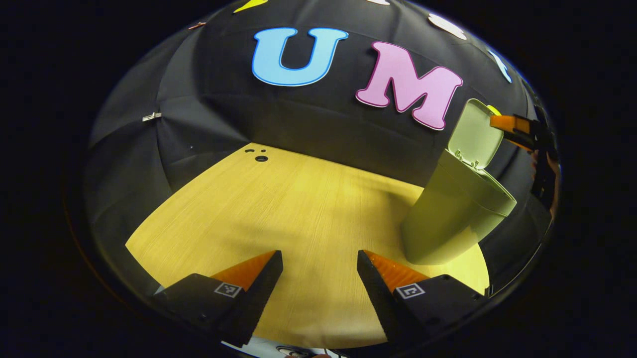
Prompt: How far does the camera sit from the wooden table at column 298, row 209?
a. 0.433 m
b. 0.225 m
Response: a

Prompt: What is the depth value of point column 382, row 115?
a. 0.483 m
b. 0.961 m
c. 3.816 m
d. 1.915 m
Response: a

Prompt: Give the depth of point column 389, row 197 relative to the camera.
a. 0.115 m
b. 0.340 m
c. 0.198 m
d. 0.583 m
Response: d

Prompt: Say the depth of point column 222, row 261.
a. 0.136 m
b. 0.241 m
Response: b

Prompt: distance point column 382, row 115 and the wooden table at column 298, row 209
a. 1.983 m
b. 0.454 m
c. 0.949 m
Response: b

Prompt: Depth to point column 229, row 122, please.
a. 0.580 m
b. 0.414 m
Response: a

Prompt: depth from camera for point column 353, row 203
a. 1.077 m
b. 0.237 m
c. 0.505 m
Response: c

Prompt: From this vantage point, how far off is point column 298, row 118?
a. 2.587 m
b. 0.554 m
c. 0.257 m
d. 1.198 m
Response: b

